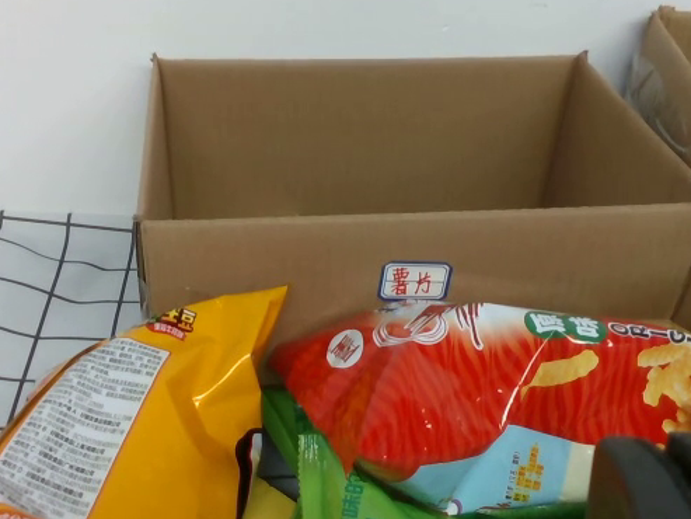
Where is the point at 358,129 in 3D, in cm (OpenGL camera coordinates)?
(0.9, 9.6, -62.9)

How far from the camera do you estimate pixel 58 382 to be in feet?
1.25

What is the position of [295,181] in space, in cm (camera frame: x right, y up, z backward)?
(-3.9, 6.0, -64.7)

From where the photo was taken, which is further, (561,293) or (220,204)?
(220,204)

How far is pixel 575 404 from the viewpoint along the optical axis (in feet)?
1.16

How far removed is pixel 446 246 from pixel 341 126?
0.700 ft

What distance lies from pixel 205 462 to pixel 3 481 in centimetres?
8.5

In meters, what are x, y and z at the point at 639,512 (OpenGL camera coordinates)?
(0.031, -0.026, -0.089)

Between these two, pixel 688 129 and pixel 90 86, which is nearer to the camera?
pixel 688 129

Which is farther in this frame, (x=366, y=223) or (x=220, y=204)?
(x=220, y=204)

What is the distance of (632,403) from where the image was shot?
1.176 feet

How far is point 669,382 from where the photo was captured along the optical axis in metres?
0.36

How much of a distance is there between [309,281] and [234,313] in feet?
0.14

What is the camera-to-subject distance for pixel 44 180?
0.65m

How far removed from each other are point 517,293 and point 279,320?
132mm

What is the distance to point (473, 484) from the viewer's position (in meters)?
0.36

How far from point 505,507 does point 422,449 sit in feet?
0.22

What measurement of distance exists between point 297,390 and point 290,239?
0.08m

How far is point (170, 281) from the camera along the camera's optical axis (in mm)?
426

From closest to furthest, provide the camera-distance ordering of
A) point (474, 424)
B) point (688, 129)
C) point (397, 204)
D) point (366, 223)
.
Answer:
point (474, 424) → point (366, 223) → point (688, 129) → point (397, 204)

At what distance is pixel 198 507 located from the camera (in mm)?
365

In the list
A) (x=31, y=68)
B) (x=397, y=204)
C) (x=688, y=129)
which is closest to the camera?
(x=688, y=129)

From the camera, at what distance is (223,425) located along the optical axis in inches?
15.58
